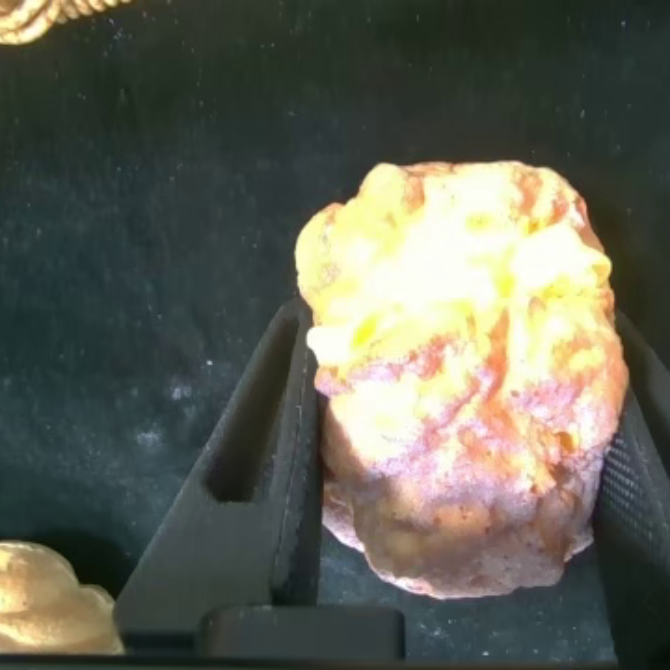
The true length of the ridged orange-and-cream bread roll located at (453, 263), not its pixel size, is 6.9 cm.
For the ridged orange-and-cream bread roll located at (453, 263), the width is 4.6 cm.
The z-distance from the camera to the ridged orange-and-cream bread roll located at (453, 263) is 9.2 cm.
